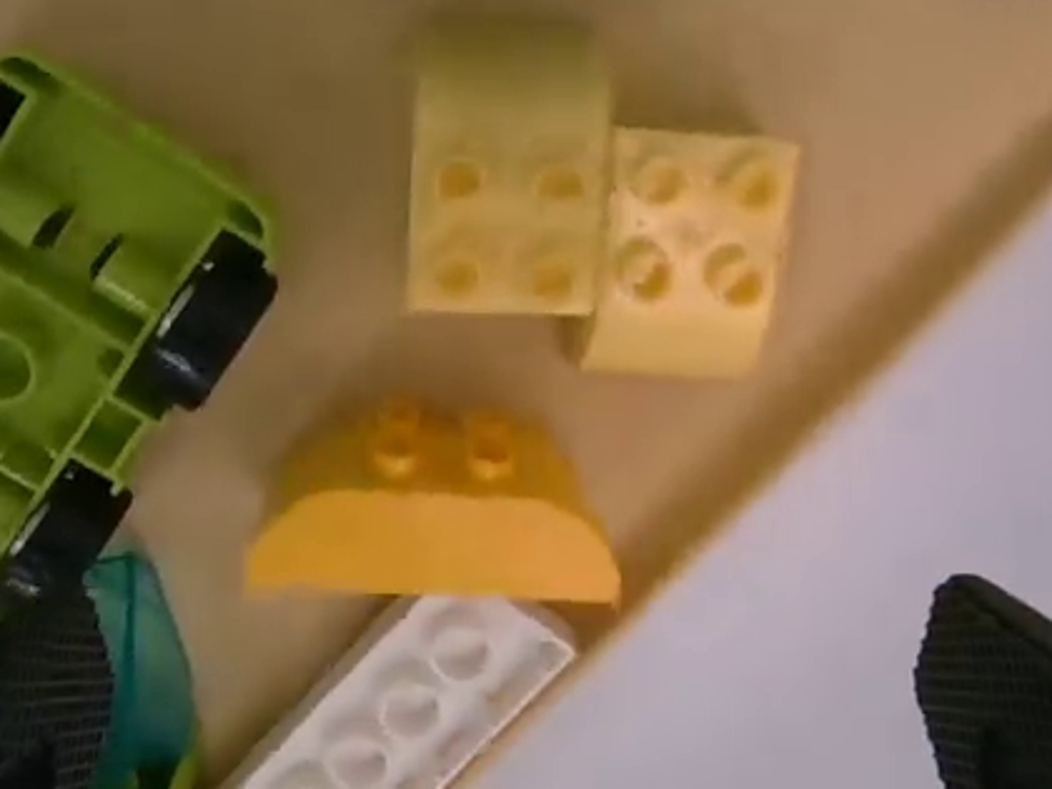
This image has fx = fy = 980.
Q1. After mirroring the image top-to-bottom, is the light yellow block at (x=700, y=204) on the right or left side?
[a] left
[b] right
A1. b

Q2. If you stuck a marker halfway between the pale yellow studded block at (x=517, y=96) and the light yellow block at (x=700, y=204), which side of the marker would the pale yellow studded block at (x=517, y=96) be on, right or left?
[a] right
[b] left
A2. b

